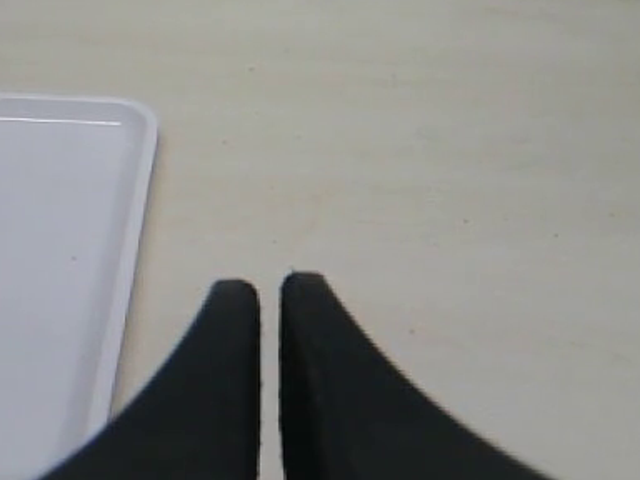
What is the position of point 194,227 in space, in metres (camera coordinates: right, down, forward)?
(-0.062, -0.006, 0.406)

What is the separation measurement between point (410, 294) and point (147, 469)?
32.6cm

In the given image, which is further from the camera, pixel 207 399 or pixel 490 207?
pixel 490 207

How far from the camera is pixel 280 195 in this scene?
1.415 ft

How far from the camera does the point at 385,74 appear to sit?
0.531 meters

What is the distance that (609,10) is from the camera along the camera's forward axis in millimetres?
624

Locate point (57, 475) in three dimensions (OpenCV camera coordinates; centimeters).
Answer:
(-2.1, 1.9, 6.7)

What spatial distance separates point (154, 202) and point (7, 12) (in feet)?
0.768

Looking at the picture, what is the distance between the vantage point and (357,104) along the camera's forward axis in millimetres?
501

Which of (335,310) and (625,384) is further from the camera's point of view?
(625,384)

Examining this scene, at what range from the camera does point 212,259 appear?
39.2 cm

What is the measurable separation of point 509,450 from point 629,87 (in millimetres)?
302

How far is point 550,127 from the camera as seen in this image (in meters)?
0.502

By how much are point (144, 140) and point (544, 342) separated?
22.5 centimetres

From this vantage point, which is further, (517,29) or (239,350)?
(517,29)

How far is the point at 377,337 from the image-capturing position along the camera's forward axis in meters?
0.368

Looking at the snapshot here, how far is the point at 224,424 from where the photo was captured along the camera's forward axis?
77mm
